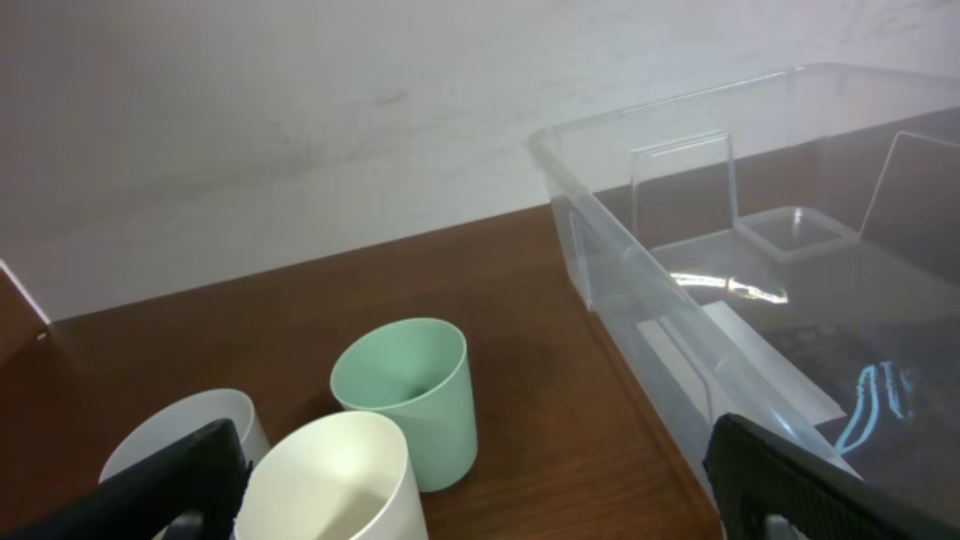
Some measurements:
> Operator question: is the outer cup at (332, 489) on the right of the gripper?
no
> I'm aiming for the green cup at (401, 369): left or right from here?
left
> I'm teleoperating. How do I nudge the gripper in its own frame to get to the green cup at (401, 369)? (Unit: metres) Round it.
left: 0.05 m, down: 0.13 m, forward: 0.19 m
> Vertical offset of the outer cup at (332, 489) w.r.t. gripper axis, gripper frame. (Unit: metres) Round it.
down: 0.14 m
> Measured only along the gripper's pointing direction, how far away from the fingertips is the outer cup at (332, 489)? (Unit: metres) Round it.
0.11 m
